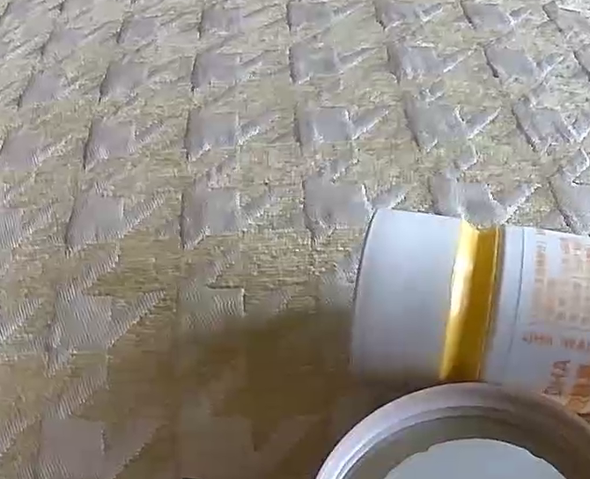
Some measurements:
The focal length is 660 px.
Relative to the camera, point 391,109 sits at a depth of 0.258 meters.
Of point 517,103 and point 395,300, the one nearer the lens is point 395,300.
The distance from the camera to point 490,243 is 0.151 meters.
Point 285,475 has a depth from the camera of 0.162 meters.
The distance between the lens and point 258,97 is 0.272 meters.
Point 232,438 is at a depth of 0.171 meters.
